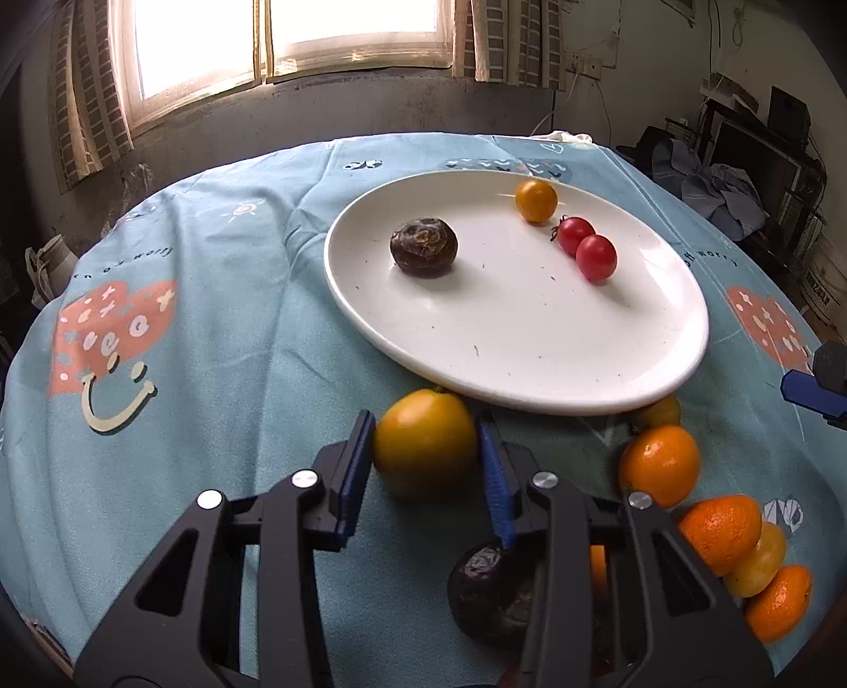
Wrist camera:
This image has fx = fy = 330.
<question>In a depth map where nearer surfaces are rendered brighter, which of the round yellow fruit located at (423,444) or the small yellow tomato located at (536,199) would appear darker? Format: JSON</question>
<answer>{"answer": "the small yellow tomato"}</answer>
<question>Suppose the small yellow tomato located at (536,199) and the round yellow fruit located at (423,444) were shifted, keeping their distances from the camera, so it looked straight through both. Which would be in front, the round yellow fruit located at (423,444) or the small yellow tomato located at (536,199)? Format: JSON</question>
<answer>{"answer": "the round yellow fruit"}</answer>
